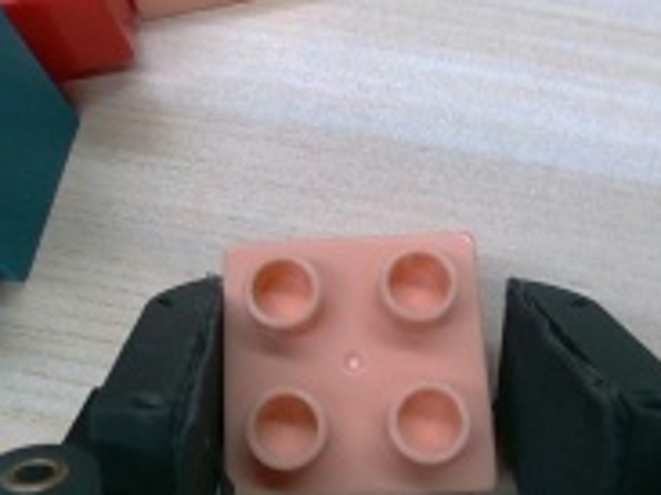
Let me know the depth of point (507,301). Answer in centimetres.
9.4
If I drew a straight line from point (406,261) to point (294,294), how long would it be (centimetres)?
1.4
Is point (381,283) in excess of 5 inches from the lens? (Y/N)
N.
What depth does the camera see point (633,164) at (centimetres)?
12.4
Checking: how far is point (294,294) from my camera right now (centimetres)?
9.3
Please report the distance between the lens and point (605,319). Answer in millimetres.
84
